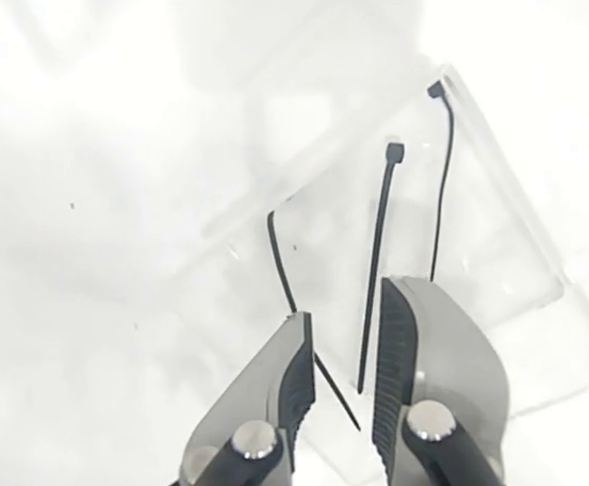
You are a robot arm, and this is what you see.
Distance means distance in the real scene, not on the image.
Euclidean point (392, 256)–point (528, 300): 1.9 in
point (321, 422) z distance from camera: 7.4 in
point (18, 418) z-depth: 8.6 in
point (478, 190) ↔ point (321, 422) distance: 4.4 in
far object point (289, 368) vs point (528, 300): Point (528, 300)
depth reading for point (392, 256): 6.2 in
